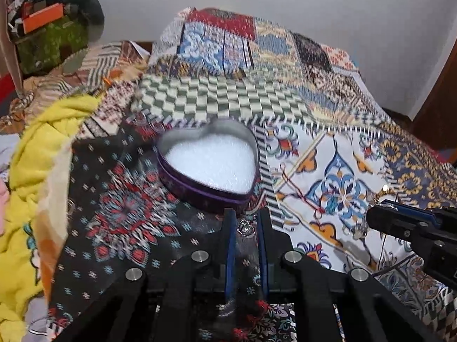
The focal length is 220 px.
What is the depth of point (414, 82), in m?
1.590
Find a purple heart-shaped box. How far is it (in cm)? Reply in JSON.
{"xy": [207, 198], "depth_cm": 17.4}
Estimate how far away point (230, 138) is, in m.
0.225
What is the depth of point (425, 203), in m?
0.211
